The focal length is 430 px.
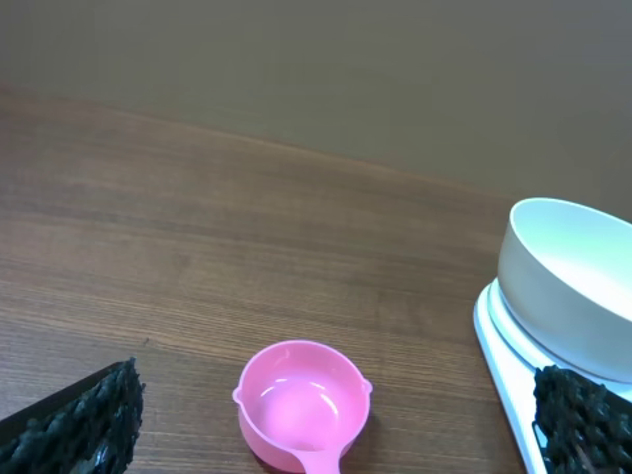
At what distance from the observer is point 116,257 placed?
345 mm

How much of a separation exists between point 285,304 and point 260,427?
0.107 meters

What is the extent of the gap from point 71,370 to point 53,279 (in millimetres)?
84

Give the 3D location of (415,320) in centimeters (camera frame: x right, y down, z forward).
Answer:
(8.3, 6.9, 34.9)

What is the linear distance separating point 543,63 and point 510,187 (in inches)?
6.95

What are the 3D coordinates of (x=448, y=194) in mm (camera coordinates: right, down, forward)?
(180, -58, 568)

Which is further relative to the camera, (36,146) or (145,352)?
(36,146)

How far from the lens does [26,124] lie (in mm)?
491

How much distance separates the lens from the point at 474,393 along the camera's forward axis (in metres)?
0.298

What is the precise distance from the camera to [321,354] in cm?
26.6

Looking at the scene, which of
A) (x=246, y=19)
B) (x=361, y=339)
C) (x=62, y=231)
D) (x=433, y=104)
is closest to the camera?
(x=361, y=339)

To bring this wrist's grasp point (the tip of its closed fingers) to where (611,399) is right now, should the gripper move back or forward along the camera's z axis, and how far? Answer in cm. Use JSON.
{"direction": "back", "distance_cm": 2.2}

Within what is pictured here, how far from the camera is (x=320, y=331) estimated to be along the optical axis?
1.054 feet

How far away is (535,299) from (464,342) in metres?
0.083

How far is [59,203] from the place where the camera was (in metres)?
0.386

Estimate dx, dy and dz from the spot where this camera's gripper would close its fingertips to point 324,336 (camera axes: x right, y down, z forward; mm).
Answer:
(0, 40, 222)

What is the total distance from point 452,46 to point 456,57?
1.4cm

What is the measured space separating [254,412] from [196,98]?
1.453 feet

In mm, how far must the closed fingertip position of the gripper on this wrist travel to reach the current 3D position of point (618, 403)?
53

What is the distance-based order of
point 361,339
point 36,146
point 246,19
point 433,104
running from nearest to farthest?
point 361,339 → point 36,146 → point 246,19 → point 433,104

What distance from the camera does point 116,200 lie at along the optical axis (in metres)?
0.406

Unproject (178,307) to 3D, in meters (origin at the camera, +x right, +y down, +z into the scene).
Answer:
(-0.098, 0.051, 0.314)

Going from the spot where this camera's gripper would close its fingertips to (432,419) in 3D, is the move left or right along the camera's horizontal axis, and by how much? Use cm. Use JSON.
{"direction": "right", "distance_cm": 7.0}

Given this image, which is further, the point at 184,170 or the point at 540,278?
the point at 184,170

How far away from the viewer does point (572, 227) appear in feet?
1.178

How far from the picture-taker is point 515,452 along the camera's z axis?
264 millimetres

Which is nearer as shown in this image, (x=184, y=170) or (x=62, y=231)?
(x=62, y=231)
